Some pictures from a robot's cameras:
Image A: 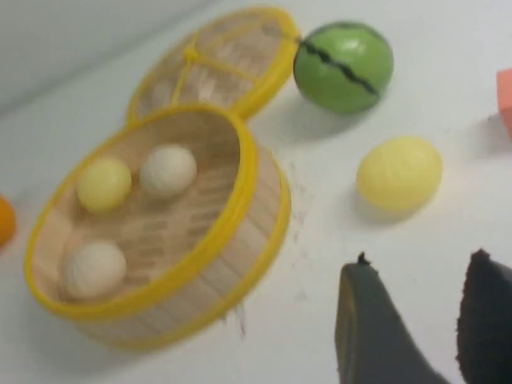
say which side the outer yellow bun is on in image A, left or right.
right

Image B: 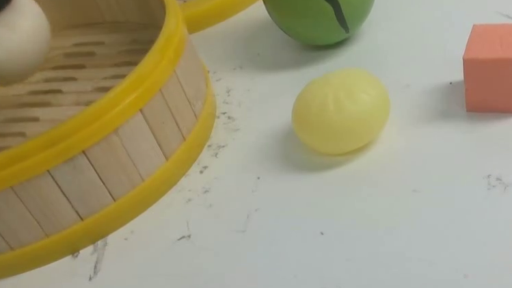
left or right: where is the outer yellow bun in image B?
right

